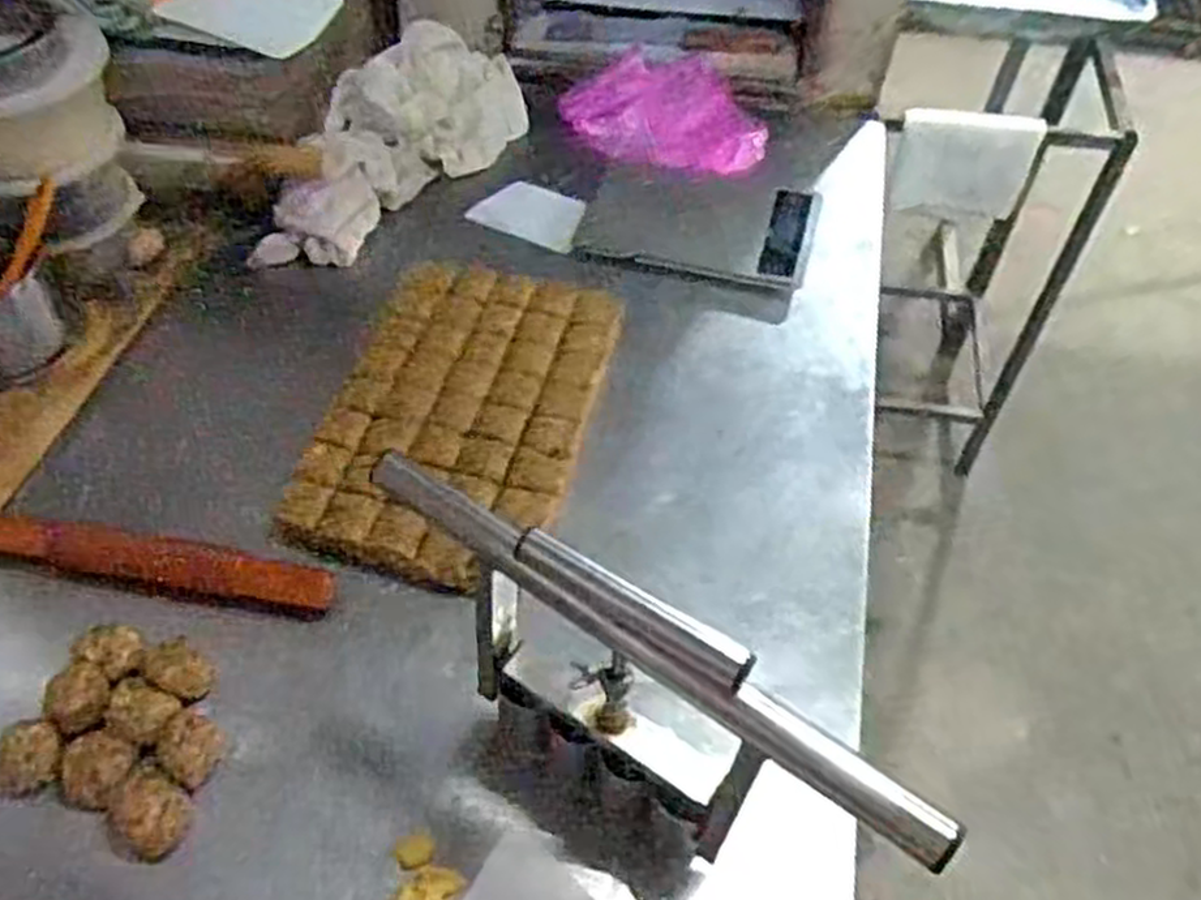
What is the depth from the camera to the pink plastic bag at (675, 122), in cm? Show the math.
Opposite edges: (557, 103), (769, 134)
Physical size across the view ≈ 24.3 cm
Size in the image = √((769 − 557)² + (134 − 103)²) = 214 px
Focal length ≈ 1010 px
Depth = focal length × physical size / size in the image = 1010 × 24.3 / 214 = 114.7 cm
